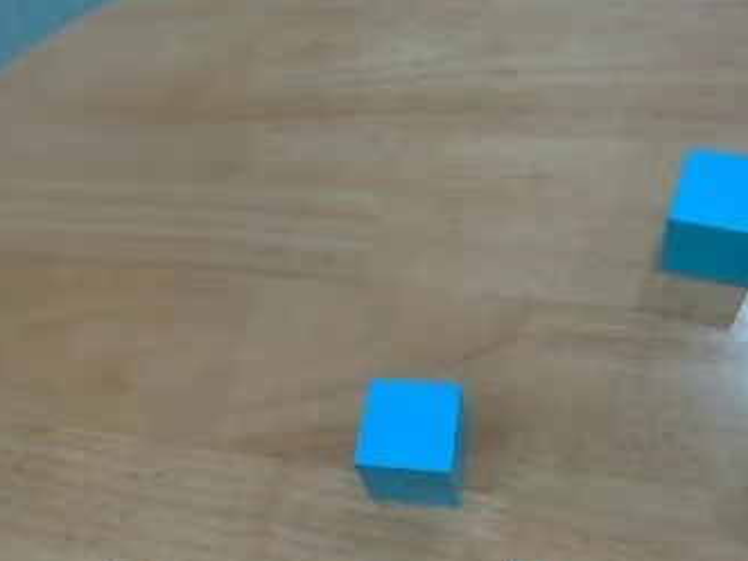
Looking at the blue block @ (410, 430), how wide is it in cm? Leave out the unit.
3.3
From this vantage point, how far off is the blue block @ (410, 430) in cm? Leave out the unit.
27.5
